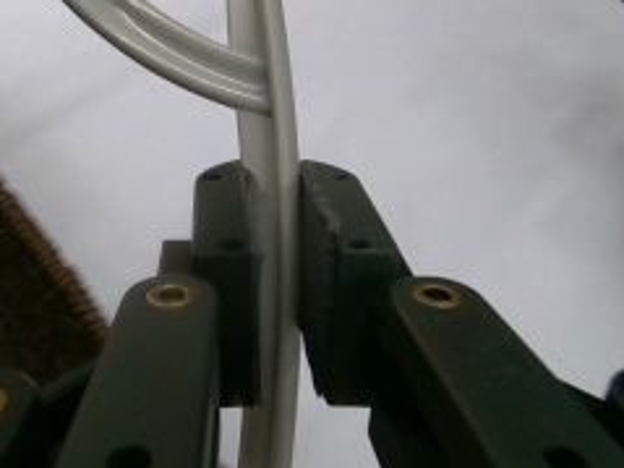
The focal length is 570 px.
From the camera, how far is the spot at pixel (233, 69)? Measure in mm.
The distance from the camera to the spot at pixel (233, 69) is 98 mm.
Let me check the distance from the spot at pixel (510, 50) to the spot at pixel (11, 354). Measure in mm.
The straight-line distance between the spot at pixel (510, 50) and the spot at pixel (11, 354) is 414 mm.
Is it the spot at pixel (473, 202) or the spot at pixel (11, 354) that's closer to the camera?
Comparing the spot at pixel (473, 202) with the spot at pixel (11, 354), the nearer to the camera is the spot at pixel (11, 354).
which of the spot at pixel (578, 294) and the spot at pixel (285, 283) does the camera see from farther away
Of the spot at pixel (578, 294) and the spot at pixel (285, 283), the one sitting further away is the spot at pixel (578, 294).
